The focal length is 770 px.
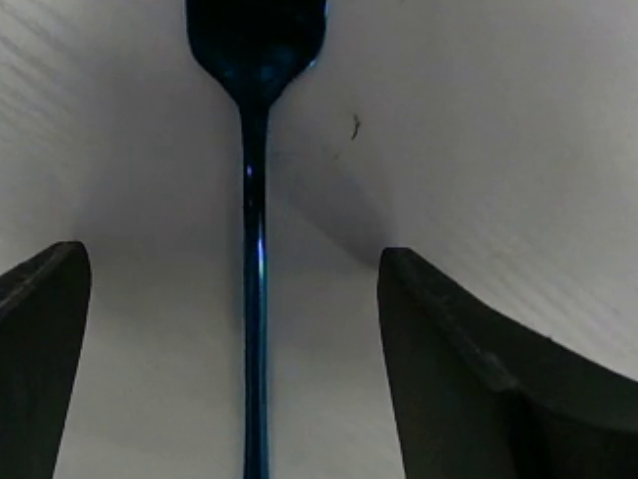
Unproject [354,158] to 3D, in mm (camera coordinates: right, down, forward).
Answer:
(6, -15, 142)

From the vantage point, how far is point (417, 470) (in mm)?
121

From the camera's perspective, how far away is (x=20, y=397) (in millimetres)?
112

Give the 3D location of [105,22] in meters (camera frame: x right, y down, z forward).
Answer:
(-0.036, -0.037, 0.126)

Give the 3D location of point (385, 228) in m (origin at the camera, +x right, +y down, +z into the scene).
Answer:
(0.013, -0.002, 0.150)

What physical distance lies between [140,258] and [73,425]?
0.156 ft

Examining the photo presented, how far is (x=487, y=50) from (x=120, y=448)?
0.117 m

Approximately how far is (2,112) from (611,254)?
119 mm

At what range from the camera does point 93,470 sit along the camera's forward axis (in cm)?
17.9

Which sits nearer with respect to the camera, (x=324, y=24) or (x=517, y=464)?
(x=517, y=464)

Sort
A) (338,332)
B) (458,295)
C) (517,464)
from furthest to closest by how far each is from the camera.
(338,332) > (458,295) > (517,464)

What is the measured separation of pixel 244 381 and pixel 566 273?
7.0 centimetres

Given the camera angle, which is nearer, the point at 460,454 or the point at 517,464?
the point at 517,464

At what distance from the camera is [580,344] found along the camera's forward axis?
16.7 centimetres

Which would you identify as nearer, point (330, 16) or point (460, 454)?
point (460, 454)

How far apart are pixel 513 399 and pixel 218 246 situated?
0.271 feet

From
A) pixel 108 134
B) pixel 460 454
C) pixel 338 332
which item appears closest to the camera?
pixel 460 454

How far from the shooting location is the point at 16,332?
109mm

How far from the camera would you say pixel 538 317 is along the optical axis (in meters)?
0.163

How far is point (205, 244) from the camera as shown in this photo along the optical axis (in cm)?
14.9

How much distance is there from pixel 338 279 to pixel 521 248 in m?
0.036

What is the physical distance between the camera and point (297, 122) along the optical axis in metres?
0.137

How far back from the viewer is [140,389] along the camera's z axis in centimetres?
16.7
